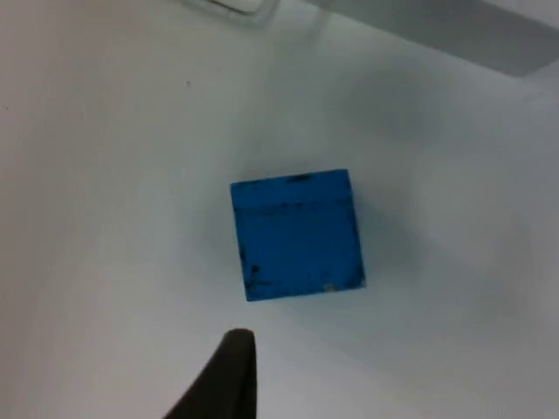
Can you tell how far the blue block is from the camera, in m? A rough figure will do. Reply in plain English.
From where the picture was taken, the blue block is about 0.21 metres away.
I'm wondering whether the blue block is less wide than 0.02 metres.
No
